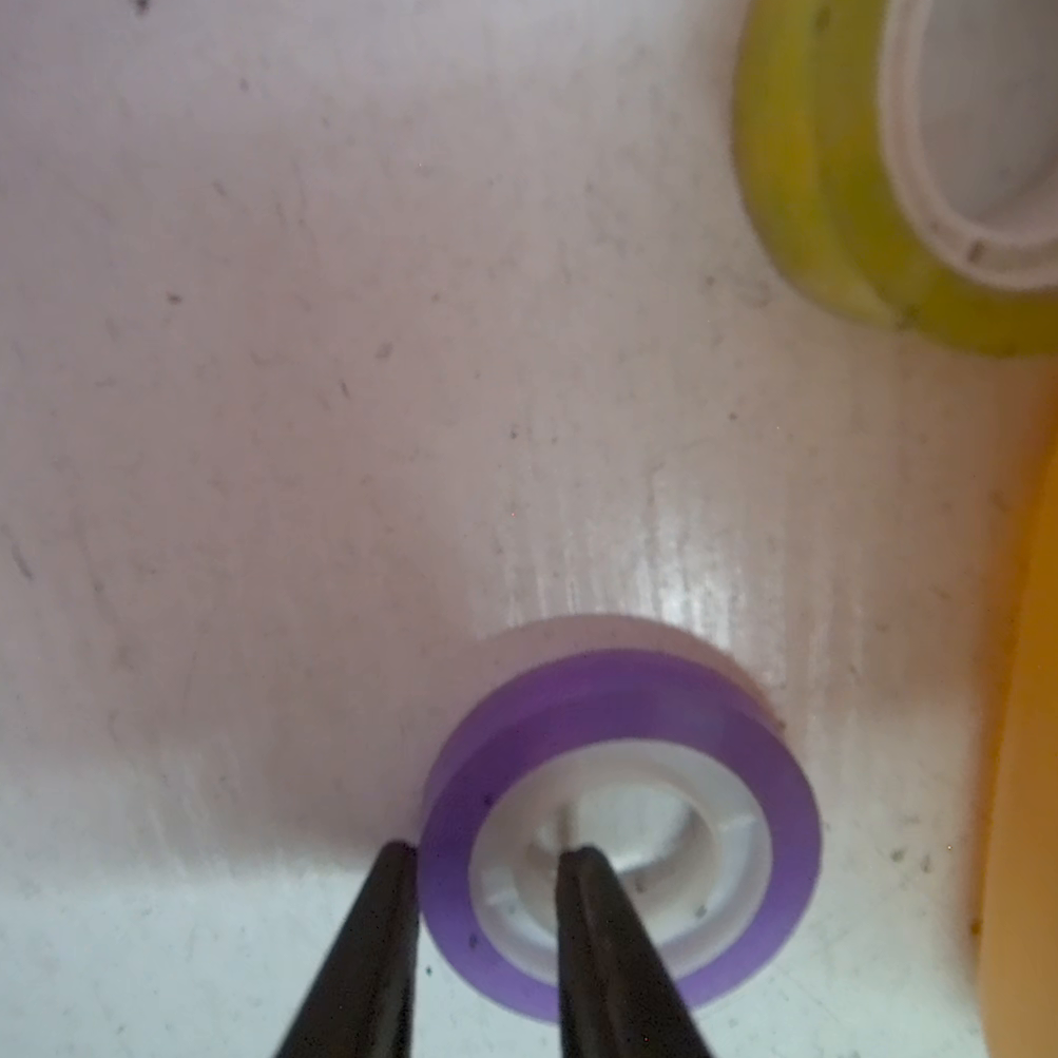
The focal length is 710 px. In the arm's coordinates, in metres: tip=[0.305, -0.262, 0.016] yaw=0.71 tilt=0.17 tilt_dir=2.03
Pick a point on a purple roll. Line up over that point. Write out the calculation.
Purple roll: at (632, 723)
Going straight down, the gripper lands at: (481, 888)
Offset right in the picture ≈ 0.018 m
Offset up in the picture ≈ 0.024 m
Picture right, in the arm's axes = (cos(yaw), sin(yaw)) = (cos(0.71), sin(0.71)) = (0.758, 0.652)
Picture up, in the arm's axes = (-sin(yaw), cos(yaw)) = (-0.652, 0.758)
Move = offset right × picture right + offset up × picture up = 0.018 × (0.758, 0.652) + 0.024 × (-0.652, 0.758) = (-0.002, 0.030) m
New position = tip + move = (0.305, -0.262) + (-0.002, 0.030) = (0.303, -0.232) m
Length of the move = √((-0.002)² + 0.030²) = 0.030 m
Lined up to begin with (within 0.02 m)? 0.030 ≥ 0.02, so no
